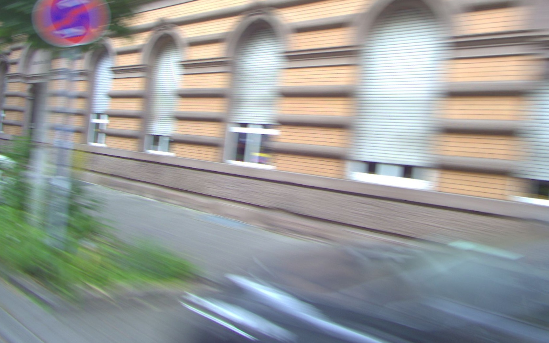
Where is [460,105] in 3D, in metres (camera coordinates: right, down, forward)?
(2.99, -1.02, 5.17)

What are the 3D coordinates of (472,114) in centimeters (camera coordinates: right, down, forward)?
(313, -87, 510)

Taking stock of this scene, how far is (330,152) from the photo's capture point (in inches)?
244

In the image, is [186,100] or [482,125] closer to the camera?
[482,125]

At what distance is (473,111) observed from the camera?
5069 millimetres

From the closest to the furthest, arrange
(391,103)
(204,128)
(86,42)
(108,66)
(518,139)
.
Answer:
(86,42)
(518,139)
(391,103)
(204,128)
(108,66)

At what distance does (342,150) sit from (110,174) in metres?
7.56

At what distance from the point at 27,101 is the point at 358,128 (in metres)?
14.1

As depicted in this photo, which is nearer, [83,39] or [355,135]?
[83,39]

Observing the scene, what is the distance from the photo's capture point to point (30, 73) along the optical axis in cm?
1340

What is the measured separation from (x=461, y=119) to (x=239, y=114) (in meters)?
4.81

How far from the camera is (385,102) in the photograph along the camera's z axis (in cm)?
612

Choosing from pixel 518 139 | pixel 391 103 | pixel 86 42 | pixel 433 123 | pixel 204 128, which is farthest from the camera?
pixel 204 128

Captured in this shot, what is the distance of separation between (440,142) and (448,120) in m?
0.36

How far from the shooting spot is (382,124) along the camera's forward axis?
6.13 m

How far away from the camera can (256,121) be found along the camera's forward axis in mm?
7687

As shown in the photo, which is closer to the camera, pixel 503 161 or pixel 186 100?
pixel 503 161

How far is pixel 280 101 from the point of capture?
694 centimetres

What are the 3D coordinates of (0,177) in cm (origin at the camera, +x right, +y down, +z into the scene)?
(-393, 8, 465)

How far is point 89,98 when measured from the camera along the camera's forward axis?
1129cm

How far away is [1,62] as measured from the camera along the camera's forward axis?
1520cm

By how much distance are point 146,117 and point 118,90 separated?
1342mm

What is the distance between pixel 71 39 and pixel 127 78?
7.04 metres
